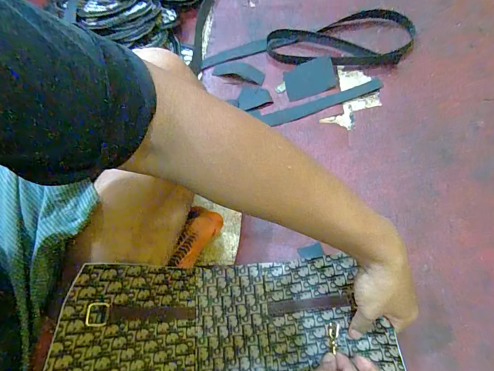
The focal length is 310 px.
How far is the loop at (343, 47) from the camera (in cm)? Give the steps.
Edge pixels: (265, 44), (415, 35)
Physical span ≈ 28.6 cm
Span in pixels = √((415 - 265)² + (44 - 35)²) = 150 px
Distance = focal length × physical span / span in pixels = 310 × 28.6 / 150 = 59.1 cm
